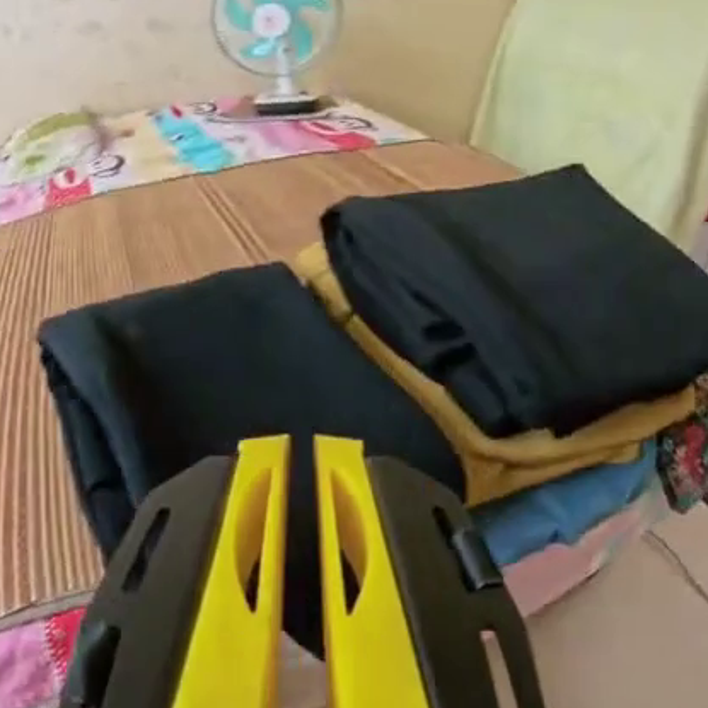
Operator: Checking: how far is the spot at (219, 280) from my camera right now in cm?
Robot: The camera is 43.3cm from the spot at (219, 280).
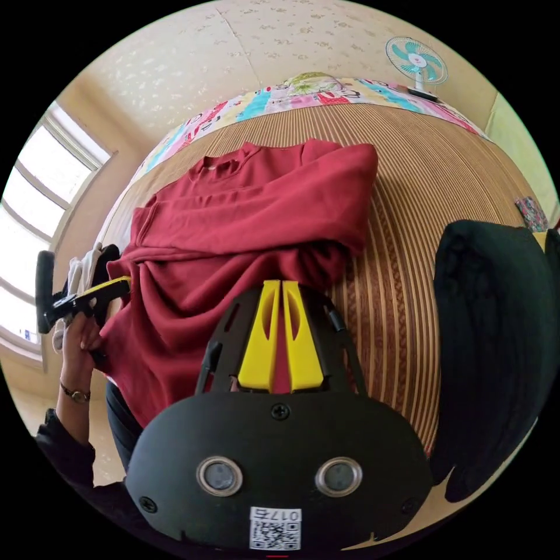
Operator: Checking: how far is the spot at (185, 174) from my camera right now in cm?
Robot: The camera is 35.1cm from the spot at (185, 174).
